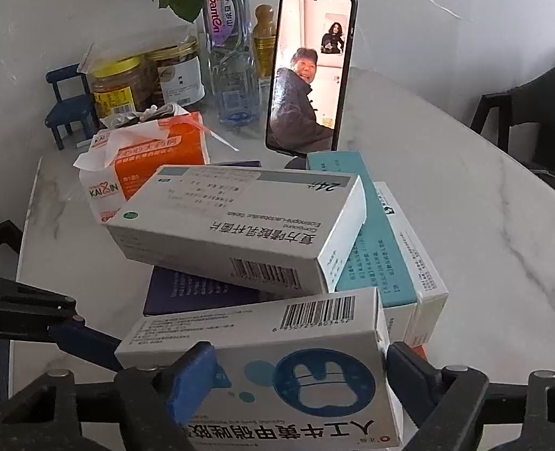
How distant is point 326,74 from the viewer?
0.352m

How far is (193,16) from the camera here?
17.46 inches

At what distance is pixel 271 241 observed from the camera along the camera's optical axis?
0.611 feet

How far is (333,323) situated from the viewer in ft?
0.453

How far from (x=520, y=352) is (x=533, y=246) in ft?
0.427

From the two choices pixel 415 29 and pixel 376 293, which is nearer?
pixel 376 293

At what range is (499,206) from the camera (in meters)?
0.383

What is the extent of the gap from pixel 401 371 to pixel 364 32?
29.23 inches

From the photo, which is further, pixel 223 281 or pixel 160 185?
pixel 160 185

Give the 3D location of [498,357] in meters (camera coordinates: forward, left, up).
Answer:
(0.251, -0.160, -0.095)

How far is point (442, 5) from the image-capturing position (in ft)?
2.369

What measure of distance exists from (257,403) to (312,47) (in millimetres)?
310

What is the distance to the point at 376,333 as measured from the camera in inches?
5.09

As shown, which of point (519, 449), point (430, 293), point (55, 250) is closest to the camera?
point (519, 449)

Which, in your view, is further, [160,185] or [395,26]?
[395,26]

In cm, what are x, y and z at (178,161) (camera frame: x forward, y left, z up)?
(38.0, 9.5, 6.2)

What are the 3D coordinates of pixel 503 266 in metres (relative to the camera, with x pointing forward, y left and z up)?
(0.319, -0.202, -0.034)

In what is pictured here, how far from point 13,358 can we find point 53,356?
0.149 feet

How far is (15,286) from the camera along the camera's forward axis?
220 mm

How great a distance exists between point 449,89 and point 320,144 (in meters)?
0.652

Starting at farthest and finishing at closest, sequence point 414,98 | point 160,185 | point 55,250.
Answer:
point 414,98 > point 55,250 > point 160,185

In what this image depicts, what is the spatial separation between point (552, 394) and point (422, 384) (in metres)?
0.038

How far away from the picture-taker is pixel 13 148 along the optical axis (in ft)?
1.919
